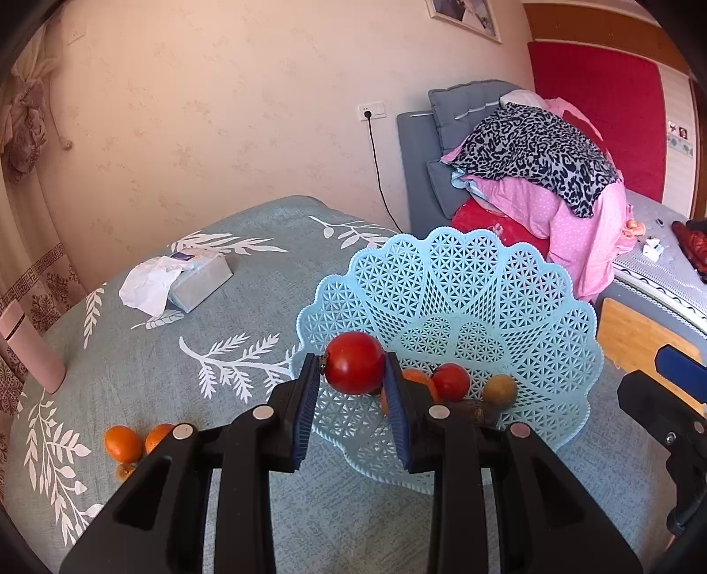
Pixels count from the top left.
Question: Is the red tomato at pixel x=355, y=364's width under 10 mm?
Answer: no

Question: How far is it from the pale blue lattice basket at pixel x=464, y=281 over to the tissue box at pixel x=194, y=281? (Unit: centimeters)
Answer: around 32.0 cm

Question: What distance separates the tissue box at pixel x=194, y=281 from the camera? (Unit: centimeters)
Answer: around 31.6 cm

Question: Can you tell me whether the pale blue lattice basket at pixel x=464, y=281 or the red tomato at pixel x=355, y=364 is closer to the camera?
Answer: the red tomato

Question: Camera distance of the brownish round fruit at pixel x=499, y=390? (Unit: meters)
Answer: around 0.148 m

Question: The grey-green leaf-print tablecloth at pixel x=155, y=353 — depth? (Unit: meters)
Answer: around 0.261 m

